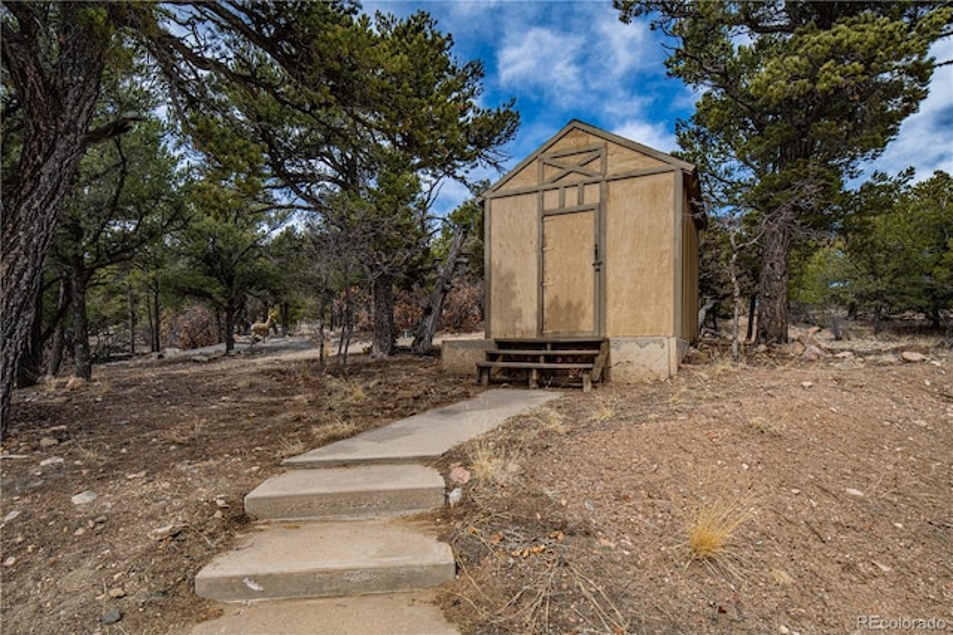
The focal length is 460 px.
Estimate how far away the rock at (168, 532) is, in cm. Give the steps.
Opposite edges: (149, 536), (183, 528)
True size ≈ 20.2 cm
Size in the image = √((183 − 149)² + (536 − 528)²) = 35 px
Depth = focal length × true size ÷ size in the image = 460 × 20.2 ÷ 35 = 265.5 cm
